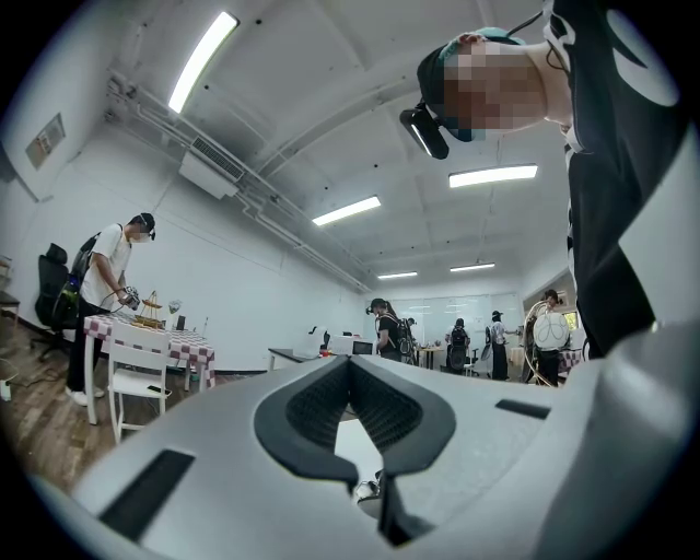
<question>is the camera less than 7.6 feet away from the spot at <473, 228></question>
<answer>no</answer>
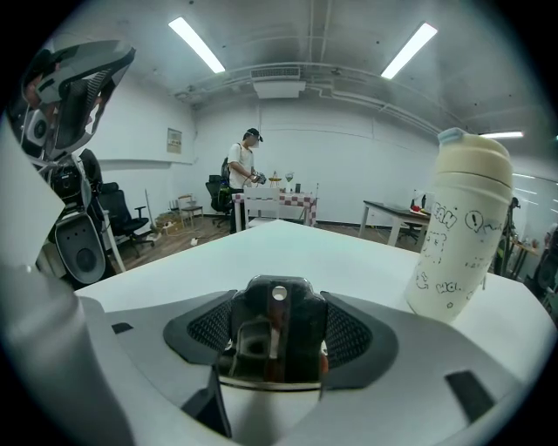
<question>is the camera less than 5 feet away from the spot at <348, 211></question>
<answer>no</answer>
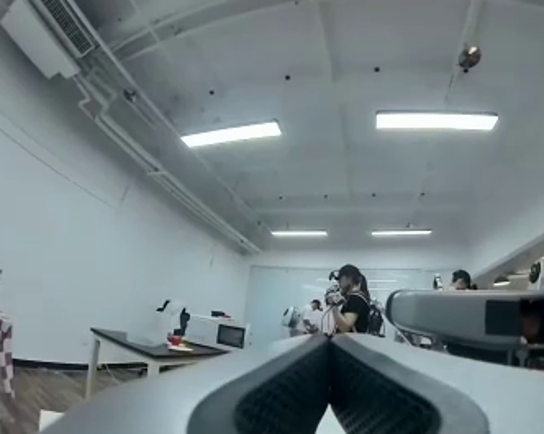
<question>is the camera less than 4 feet away from the spot at <164, 27></question>
<answer>no</answer>
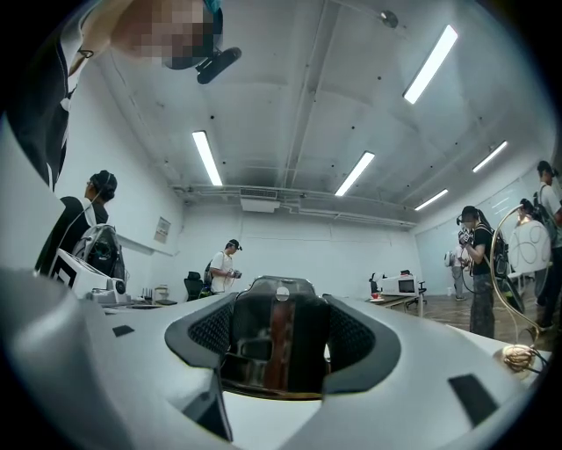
<question>is the camera less than 20 feet away from the spot at <180, 243></question>
<answer>yes</answer>
